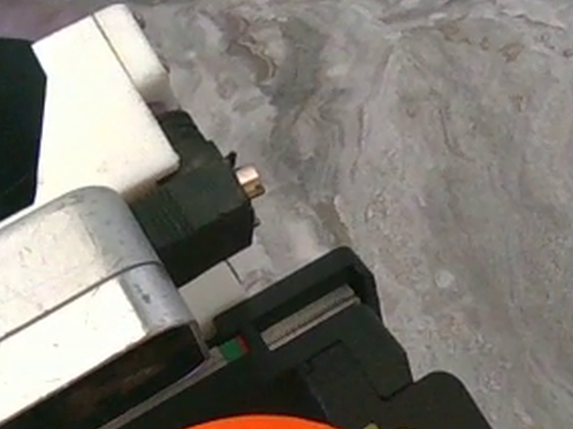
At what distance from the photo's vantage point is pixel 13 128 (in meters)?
0.182

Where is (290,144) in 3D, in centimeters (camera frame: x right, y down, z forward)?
(0.3, -4.3, 49.6)

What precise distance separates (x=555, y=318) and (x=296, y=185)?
0.560 ft

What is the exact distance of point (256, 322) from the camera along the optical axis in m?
0.162

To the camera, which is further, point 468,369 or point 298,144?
point 298,144

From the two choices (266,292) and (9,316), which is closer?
(9,316)

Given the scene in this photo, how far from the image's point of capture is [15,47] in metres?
0.175

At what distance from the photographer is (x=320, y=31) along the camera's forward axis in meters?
0.553

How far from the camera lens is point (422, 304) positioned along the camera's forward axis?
1.327ft

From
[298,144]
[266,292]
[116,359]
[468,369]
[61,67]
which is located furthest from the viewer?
[298,144]

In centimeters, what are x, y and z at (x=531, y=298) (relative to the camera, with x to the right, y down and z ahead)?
(12.2, 4.2, 39.1)

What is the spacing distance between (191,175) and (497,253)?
32.3 cm

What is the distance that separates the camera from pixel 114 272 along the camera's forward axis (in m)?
0.098

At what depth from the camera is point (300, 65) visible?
0.537 meters

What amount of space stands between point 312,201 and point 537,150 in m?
0.130

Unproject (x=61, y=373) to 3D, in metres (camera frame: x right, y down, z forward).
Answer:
(-0.027, 0.019, 0.094)

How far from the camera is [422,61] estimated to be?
0.509m

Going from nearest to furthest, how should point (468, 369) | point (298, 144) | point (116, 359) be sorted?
point (116, 359)
point (468, 369)
point (298, 144)

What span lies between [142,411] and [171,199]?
56 mm

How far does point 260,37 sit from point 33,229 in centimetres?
48.2

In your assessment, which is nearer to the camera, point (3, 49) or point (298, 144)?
point (3, 49)

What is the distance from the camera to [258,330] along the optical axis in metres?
0.162
